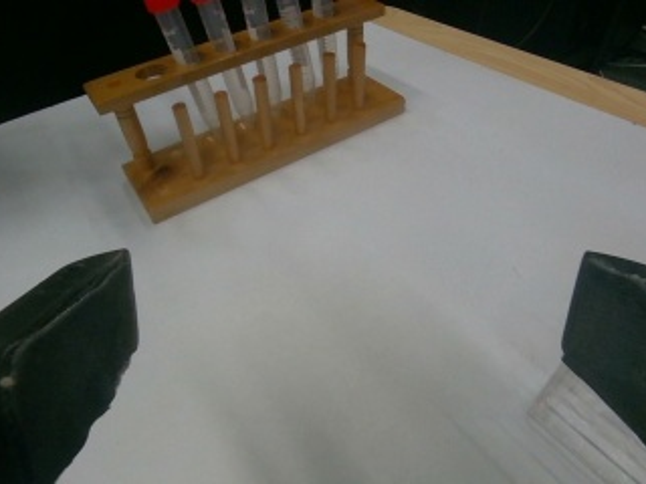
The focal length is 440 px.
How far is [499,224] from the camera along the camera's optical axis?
0.300 m

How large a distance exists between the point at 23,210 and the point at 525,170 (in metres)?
0.389

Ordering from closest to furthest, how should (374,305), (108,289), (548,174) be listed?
(108,289)
(374,305)
(548,174)

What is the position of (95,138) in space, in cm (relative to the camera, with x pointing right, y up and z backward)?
(-21.3, 9.7, -40.0)

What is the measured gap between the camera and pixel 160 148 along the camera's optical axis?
387mm

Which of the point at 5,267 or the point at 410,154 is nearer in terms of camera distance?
the point at 5,267

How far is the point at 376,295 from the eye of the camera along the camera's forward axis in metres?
0.265

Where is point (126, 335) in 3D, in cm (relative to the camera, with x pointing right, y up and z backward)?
(-3.6, -1.7, -7.9)

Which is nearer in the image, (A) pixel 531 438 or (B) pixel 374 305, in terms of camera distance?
(A) pixel 531 438

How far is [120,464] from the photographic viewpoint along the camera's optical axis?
0.202m

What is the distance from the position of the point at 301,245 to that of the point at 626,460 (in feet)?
0.657

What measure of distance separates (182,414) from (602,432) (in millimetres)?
199

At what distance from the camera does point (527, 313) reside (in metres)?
0.251

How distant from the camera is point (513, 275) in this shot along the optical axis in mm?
270

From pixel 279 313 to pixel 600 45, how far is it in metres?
1.637

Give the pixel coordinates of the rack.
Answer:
(251, 122)

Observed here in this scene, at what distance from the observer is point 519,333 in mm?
243

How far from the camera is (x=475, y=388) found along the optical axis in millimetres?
223
